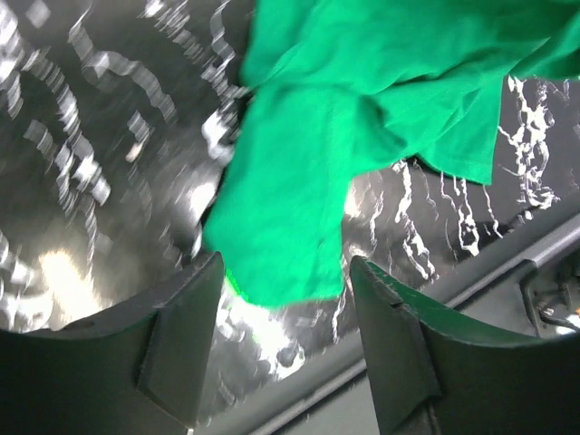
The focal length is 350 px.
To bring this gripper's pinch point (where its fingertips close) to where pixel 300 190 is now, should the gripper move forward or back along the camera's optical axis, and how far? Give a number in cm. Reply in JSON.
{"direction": "forward", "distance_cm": 10.6}

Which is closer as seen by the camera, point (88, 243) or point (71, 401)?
point (71, 401)

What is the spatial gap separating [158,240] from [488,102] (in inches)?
12.88

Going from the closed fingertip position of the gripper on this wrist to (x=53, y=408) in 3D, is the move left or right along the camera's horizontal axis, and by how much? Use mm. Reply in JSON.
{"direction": "left", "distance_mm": 33}

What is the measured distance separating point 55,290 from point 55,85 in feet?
0.414

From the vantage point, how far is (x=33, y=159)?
0.692 ft

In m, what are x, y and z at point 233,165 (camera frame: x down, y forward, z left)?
(-0.037, 0.239, 0.039)

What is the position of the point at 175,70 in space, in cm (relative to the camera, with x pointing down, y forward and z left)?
(-10.3, 23.9, 7.9)

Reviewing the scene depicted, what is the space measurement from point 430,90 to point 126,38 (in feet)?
0.699

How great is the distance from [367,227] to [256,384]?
0.152 meters

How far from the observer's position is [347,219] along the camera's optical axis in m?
0.291

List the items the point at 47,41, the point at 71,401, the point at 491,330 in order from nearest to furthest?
the point at 71,401 < the point at 491,330 < the point at 47,41

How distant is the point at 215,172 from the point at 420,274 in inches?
7.97

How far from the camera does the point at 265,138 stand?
23.6cm

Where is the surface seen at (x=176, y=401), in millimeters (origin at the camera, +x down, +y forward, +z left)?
(49, 95, 31)

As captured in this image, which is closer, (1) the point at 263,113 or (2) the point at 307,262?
(1) the point at 263,113

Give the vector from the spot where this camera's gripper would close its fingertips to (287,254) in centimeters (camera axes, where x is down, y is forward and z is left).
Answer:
(0.6, 11.5, 0.1)

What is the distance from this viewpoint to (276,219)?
25.5 centimetres

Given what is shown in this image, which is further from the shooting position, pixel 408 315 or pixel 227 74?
pixel 227 74

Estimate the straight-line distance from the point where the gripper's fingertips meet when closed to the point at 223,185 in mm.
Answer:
111

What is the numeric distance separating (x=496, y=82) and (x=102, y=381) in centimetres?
40.1

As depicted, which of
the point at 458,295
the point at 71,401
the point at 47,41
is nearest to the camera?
the point at 71,401

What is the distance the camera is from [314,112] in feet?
0.791

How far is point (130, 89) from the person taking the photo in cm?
22.9

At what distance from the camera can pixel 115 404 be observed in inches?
2.58

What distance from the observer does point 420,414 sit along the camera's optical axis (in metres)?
0.075

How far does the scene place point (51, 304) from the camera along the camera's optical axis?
8.53 inches
